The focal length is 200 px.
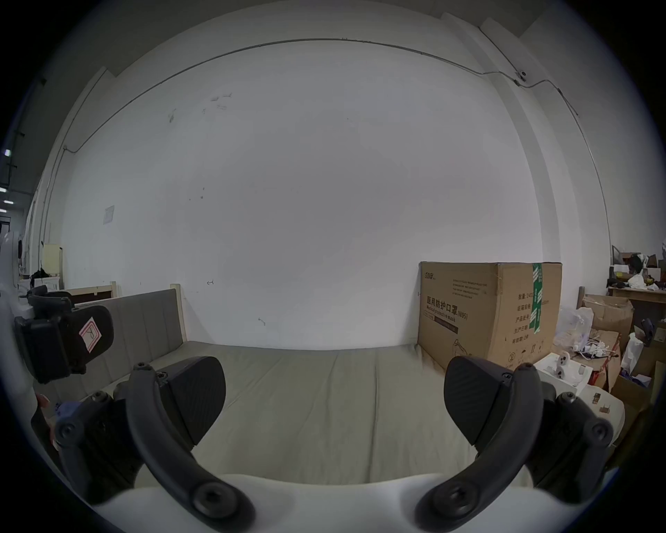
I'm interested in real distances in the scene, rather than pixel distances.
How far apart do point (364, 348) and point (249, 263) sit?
32.28 inches

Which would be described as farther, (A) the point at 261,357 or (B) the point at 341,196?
(B) the point at 341,196

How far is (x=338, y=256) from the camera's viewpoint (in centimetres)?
107.0

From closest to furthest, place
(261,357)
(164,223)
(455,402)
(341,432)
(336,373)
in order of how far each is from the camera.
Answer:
1. (455,402)
2. (341,432)
3. (336,373)
4. (261,357)
5. (164,223)

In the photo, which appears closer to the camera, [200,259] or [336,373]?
[336,373]

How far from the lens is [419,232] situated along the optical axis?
3.535 ft

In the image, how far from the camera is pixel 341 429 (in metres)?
0.453

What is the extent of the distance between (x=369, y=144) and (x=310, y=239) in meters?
0.704

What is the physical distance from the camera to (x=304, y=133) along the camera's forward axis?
41.23 inches

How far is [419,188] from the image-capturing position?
3.508ft

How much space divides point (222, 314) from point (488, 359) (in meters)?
1.333

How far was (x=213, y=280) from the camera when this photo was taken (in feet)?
3.455

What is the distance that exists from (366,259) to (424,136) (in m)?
0.952

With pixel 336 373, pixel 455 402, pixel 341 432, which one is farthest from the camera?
pixel 336 373

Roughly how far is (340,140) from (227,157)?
739 mm

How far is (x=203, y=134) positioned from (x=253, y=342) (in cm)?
150.0

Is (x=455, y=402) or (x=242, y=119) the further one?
(x=242, y=119)

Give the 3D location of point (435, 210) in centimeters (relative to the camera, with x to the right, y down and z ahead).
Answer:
(62.9, -34.4, 107.5)

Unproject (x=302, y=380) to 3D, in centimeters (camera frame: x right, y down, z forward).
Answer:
(-12.5, 47.5, 72.9)

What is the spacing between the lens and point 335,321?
42.40 inches

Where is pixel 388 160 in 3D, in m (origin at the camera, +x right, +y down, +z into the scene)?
(0.340, -0.648, 1.061)

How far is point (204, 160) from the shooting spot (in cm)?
103.3

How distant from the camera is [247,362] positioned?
0.859 metres
